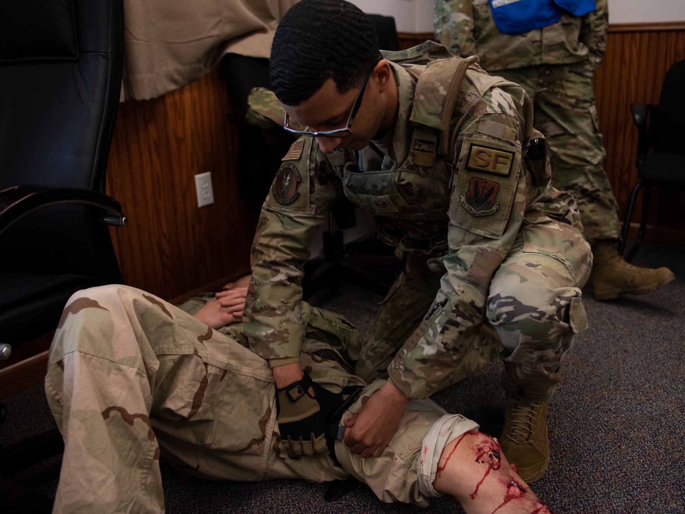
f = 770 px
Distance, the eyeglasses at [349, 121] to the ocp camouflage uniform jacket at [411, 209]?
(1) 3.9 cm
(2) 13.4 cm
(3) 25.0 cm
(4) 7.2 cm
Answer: 3
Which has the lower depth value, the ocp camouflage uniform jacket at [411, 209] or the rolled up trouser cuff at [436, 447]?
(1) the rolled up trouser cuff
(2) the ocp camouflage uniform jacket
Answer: 1
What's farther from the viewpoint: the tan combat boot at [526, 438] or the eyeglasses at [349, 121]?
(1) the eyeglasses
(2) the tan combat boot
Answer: 2
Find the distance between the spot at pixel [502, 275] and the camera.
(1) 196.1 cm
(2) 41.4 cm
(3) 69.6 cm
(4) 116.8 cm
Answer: 4
